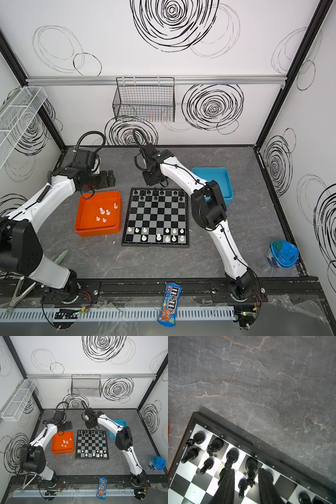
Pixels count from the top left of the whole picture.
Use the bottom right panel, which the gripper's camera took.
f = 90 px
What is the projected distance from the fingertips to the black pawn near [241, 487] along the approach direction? Around 2.8 cm to go.
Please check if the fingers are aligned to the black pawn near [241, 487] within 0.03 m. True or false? false
